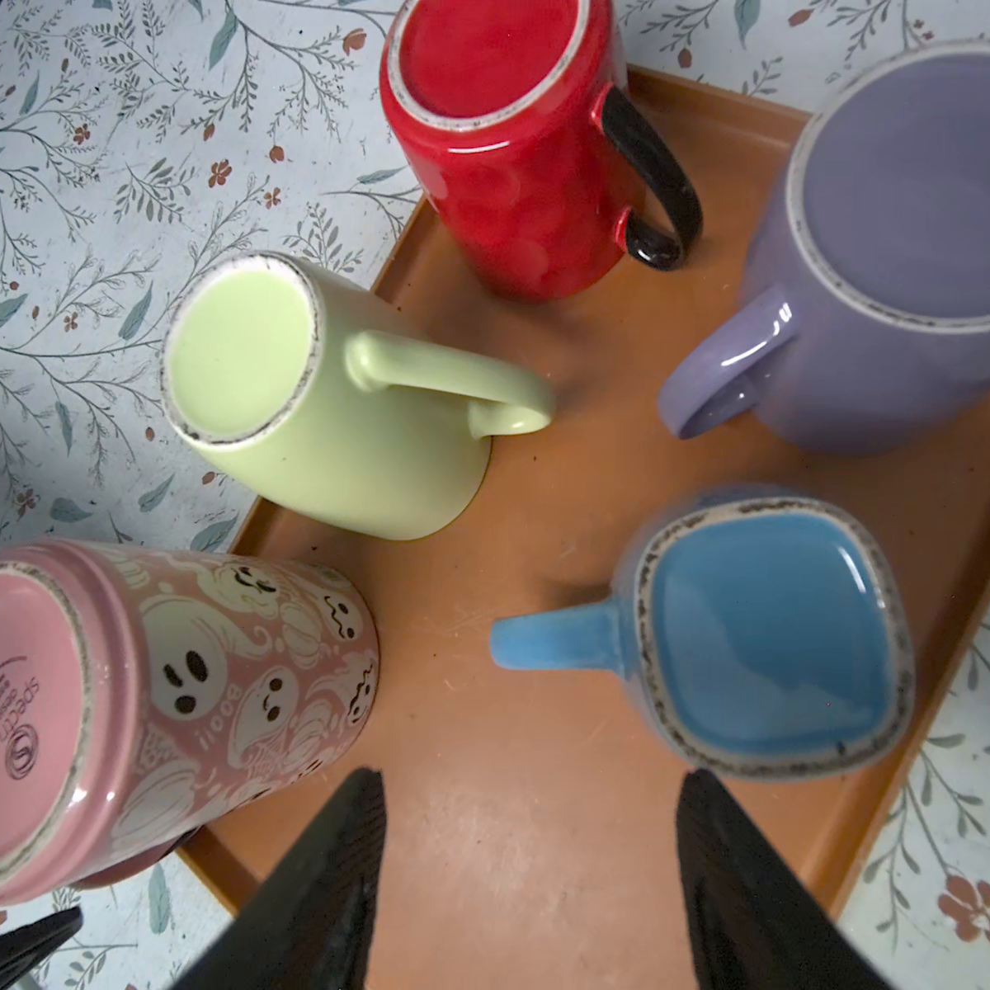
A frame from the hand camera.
The lateral and vertical move bringing the gripper in line with the upside-down blue mug at pixel (765, 633) is 4.8 cm right and 1.3 cm up.
Moving straight along its axis, the tool tip reaches the level of the pink ghost-print mug at pixel (113, 711) after 3.5 cm.
In this image, the pink ghost-print mug at pixel (113, 711) sits on the gripper's left.
